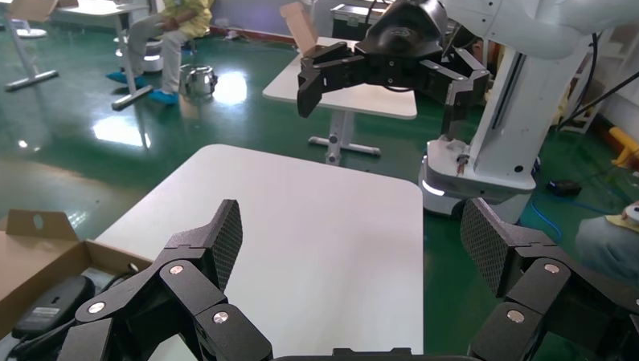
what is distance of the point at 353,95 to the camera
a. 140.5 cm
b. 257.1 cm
a

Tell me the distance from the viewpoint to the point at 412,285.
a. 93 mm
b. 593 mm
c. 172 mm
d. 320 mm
b

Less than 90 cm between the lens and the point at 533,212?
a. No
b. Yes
a

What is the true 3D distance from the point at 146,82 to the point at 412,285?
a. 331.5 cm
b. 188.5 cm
a

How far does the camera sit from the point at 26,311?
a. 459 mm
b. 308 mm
a

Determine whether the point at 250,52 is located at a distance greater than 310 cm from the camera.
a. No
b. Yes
b

